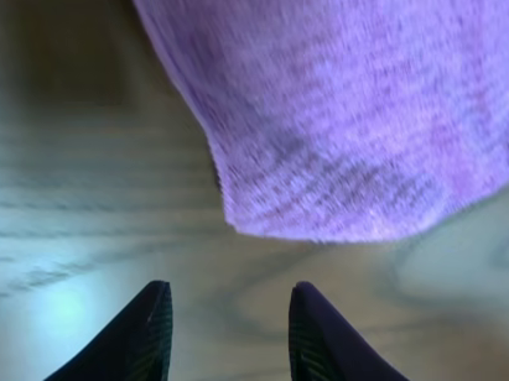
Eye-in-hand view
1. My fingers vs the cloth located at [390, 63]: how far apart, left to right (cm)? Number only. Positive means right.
7
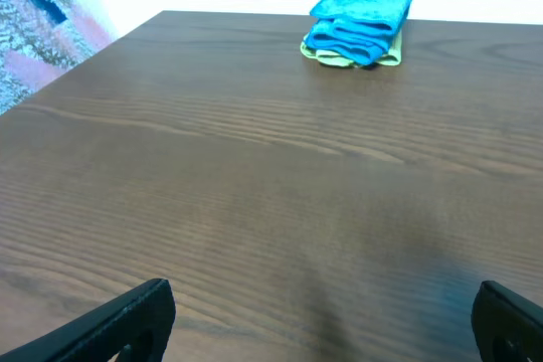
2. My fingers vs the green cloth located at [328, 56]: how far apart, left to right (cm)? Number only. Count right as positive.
1
